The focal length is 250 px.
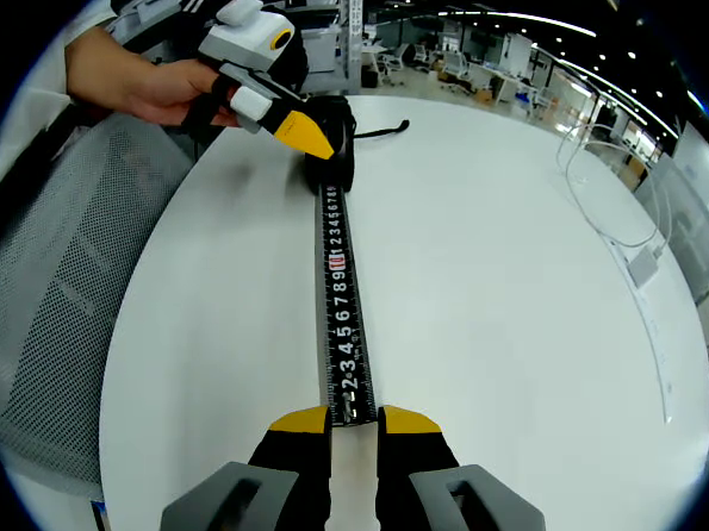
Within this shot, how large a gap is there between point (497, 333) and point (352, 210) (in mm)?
154

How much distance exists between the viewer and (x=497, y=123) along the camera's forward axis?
422 mm

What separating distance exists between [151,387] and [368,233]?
0.668 ft

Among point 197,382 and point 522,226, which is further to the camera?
point 522,226

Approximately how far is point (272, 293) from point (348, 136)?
0.493 ft

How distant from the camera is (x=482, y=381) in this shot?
0.130m

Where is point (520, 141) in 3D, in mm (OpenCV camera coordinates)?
(322, -251, 374)

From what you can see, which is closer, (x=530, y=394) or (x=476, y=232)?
(x=530, y=394)

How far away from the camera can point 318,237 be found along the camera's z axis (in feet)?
0.615

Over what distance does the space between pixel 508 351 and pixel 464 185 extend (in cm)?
18.5

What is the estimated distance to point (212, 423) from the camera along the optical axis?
0.110 metres

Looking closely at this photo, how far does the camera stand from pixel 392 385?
0.429 ft

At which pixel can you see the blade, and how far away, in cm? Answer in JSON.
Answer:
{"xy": [339, 301], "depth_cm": 14.7}

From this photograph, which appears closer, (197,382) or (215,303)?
(197,382)

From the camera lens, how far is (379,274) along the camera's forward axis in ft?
0.580

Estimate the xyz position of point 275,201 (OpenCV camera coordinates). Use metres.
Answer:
(-0.074, -0.061, 0.227)

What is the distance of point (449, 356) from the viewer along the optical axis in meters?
0.141

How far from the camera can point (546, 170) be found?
0.309 meters
